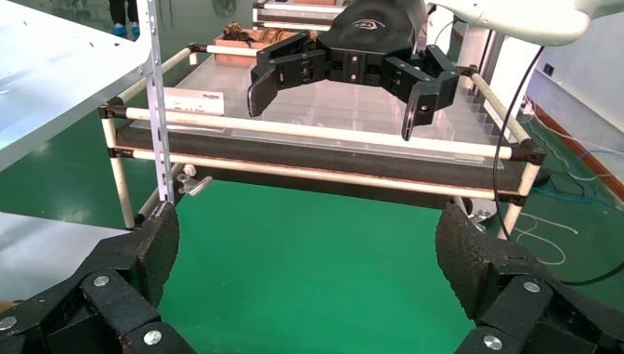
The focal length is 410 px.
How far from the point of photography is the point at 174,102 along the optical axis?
1.127m

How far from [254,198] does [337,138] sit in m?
0.320

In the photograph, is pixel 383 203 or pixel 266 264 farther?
pixel 383 203

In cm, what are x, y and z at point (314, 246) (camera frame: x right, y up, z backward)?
(0.3, -12.3, -70.8)

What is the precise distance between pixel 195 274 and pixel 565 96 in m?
3.581

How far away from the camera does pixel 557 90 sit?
11.404 feet

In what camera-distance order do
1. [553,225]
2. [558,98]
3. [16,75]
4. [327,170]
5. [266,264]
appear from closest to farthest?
[16,75] < [266,264] < [327,170] < [553,225] < [558,98]

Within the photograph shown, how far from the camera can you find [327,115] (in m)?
1.209

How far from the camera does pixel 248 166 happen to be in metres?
1.094

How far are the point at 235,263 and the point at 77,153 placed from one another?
7.801 feet

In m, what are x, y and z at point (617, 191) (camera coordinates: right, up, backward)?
(1.895, -0.096, -2.616)

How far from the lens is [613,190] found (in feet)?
8.698

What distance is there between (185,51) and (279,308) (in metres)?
1.288

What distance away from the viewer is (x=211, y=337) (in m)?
0.537

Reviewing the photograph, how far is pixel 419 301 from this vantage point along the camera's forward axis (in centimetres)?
62.8

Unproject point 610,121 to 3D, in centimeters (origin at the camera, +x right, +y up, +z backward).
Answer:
(196.7, 36.5, -279.3)

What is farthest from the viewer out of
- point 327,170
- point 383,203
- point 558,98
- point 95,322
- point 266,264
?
point 558,98

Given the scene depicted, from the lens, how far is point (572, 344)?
0.326 feet

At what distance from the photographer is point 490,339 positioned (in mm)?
87

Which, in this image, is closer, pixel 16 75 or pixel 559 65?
pixel 16 75

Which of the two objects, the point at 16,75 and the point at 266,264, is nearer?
the point at 16,75

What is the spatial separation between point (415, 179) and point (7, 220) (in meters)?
1.034

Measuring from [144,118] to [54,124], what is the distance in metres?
0.666
